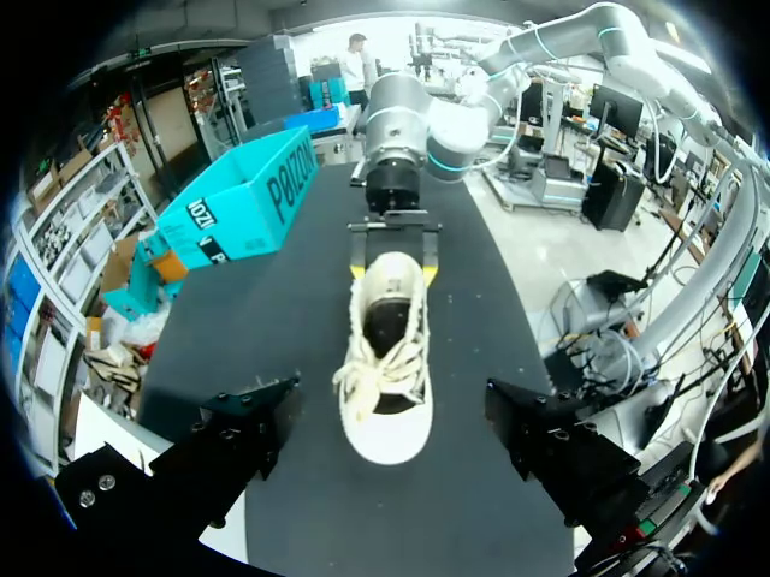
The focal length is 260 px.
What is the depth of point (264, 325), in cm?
34.9
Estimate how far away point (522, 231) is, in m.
1.620
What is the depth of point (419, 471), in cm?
22.2
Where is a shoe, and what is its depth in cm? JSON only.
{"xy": [383, 379], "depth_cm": 21.8}
